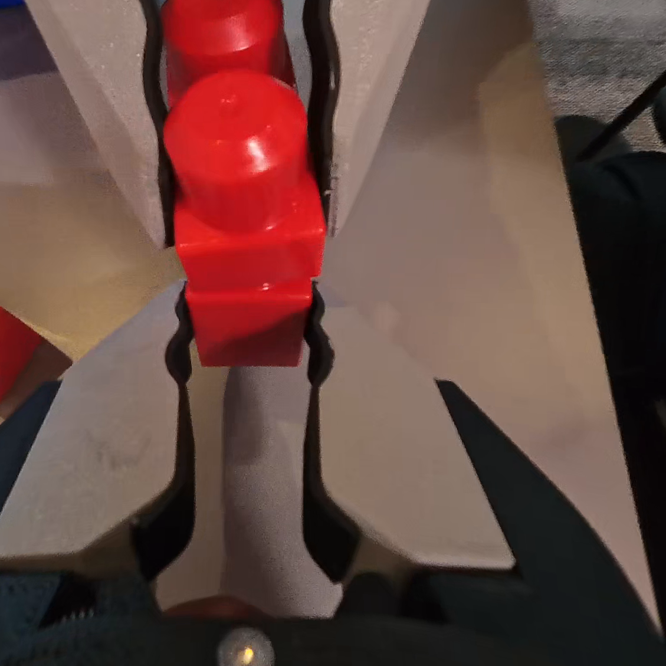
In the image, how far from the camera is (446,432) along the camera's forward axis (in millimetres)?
87

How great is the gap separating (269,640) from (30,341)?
0.530 feet

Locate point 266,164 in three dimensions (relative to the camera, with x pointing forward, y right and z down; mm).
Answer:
(83, -13, -30)

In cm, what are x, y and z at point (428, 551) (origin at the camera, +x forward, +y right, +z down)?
(6.8, 1.2, 2.9)

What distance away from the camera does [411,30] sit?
9.1cm

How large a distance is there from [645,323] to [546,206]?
0.227 metres

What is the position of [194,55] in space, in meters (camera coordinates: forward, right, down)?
(0.093, -0.029, -0.057)

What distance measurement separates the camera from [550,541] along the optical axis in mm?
72

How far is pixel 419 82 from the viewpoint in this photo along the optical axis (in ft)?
0.795

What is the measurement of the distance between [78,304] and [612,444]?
218 millimetres

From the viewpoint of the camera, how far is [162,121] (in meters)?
0.088

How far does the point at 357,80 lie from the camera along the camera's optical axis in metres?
0.089

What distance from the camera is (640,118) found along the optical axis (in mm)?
1273

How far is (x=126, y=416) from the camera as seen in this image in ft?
0.262

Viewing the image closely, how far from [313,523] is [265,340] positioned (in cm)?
6.3

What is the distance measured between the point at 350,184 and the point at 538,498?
6.8cm

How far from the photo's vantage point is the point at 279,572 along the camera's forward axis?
0.169 meters
